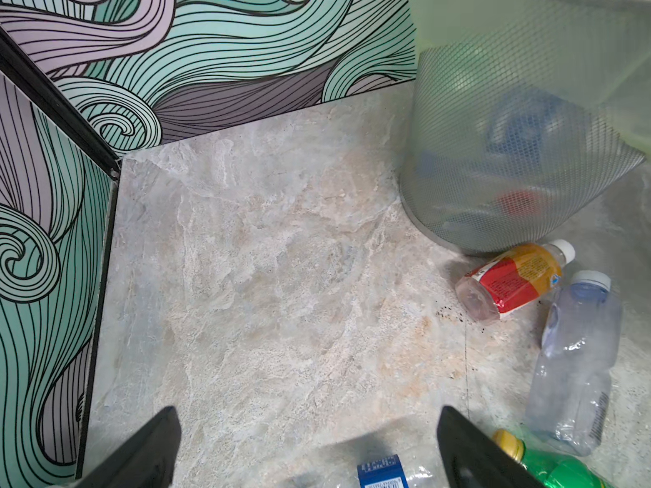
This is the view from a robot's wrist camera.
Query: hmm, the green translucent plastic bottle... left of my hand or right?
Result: right
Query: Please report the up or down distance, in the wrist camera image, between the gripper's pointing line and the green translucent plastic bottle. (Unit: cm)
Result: 18.2 cm down
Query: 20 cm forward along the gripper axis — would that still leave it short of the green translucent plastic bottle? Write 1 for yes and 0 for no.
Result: 0
